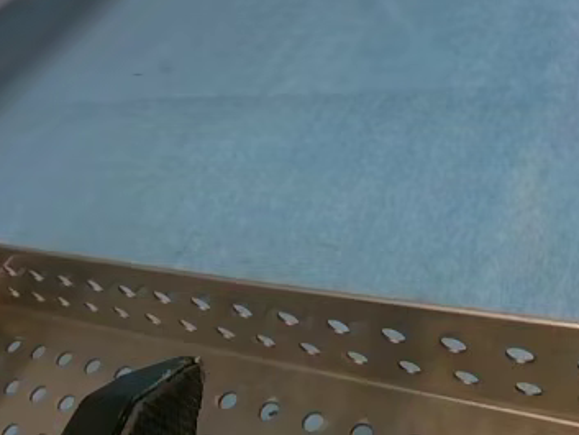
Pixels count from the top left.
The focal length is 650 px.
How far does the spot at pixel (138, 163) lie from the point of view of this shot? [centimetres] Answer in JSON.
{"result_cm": 34.1}
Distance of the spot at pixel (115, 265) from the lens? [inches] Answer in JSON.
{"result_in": 8.6}
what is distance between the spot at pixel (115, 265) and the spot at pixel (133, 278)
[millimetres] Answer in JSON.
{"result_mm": 7}
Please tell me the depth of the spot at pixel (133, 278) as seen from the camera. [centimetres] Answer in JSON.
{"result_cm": 21.9}
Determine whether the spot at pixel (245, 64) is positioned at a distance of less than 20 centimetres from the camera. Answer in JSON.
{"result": false}
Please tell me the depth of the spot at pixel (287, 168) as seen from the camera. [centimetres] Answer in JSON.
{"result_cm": 28.6}
